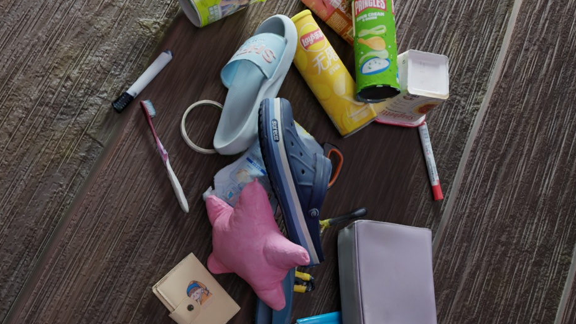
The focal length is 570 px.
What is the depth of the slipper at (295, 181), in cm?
81.0
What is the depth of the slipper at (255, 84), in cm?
88.1
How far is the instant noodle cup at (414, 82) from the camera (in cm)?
96.6
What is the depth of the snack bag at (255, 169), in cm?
87.3
